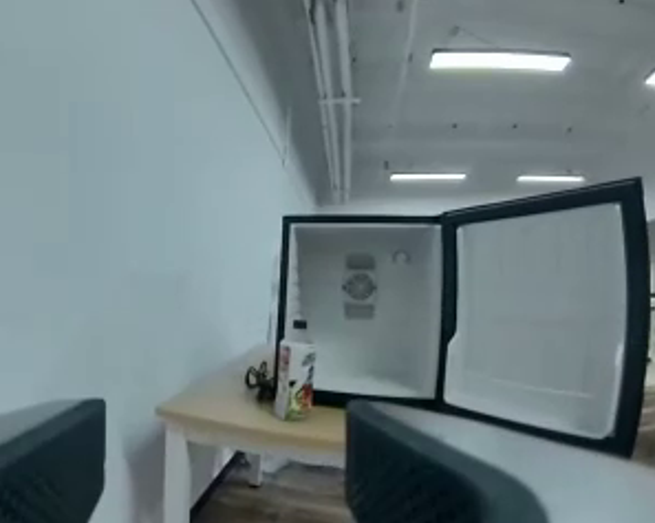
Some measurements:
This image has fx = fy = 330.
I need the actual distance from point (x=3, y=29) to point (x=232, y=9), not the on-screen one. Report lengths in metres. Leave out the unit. 1.66
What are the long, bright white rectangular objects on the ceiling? Ceiling lights
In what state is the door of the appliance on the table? Open
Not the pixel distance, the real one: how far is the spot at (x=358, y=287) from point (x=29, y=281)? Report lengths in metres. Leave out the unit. 0.87
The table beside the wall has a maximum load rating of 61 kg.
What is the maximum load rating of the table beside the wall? 61 kg
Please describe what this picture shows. A small black-framed refrigerator with a white interior stands open on a light wooden table beside a carton, with dark gripper fingers visible in the foreground.
